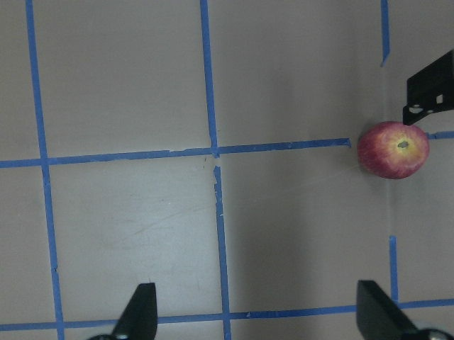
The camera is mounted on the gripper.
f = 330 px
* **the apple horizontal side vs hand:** right
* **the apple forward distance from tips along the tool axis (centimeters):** 24
